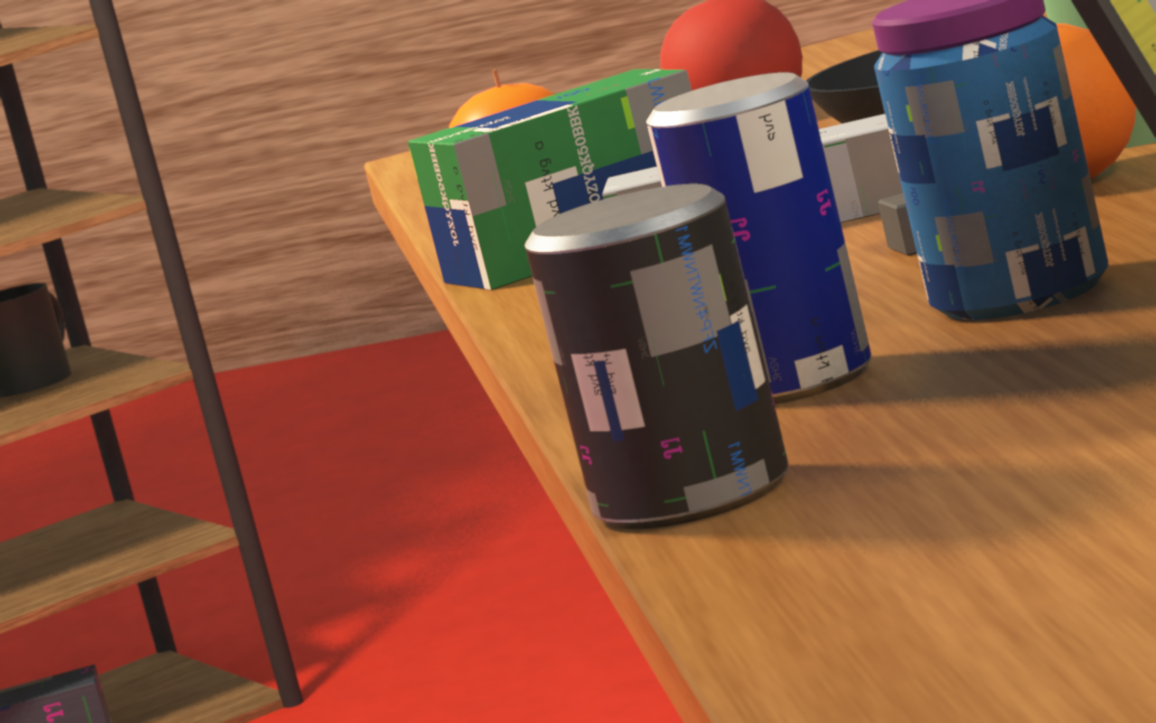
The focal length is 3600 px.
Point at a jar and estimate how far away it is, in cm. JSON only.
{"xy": [988, 155], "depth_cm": 145.6}
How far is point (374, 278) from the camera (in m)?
4.975
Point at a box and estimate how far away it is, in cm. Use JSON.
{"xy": [532, 169], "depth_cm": 182.0}
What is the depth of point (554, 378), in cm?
157.6
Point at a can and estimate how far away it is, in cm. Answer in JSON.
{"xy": [657, 356], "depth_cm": 126.8}
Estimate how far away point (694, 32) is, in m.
2.089
